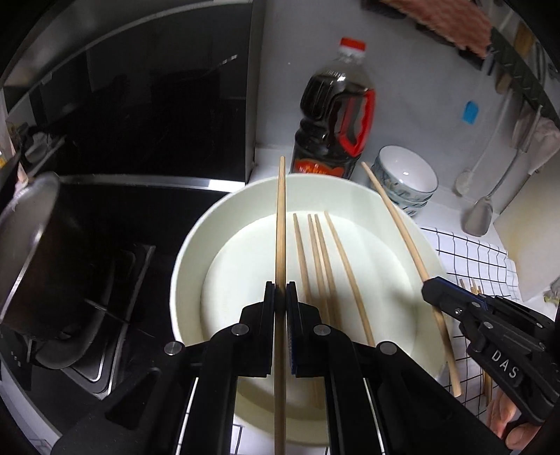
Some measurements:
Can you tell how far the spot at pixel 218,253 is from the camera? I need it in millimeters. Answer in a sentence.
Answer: Its depth is about 246 millimeters.
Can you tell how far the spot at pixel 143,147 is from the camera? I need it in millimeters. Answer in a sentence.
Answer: Its depth is about 293 millimeters.
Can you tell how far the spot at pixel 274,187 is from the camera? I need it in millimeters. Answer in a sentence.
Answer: Its depth is about 259 millimeters.
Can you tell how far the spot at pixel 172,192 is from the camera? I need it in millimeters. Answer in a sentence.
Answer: Its depth is about 337 millimeters.
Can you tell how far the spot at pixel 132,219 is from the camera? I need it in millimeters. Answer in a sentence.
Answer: Its depth is about 295 millimeters.
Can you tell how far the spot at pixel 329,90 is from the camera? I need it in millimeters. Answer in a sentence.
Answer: Its depth is about 205 millimeters.
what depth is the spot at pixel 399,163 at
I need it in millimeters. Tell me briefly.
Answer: Around 318 millimeters.
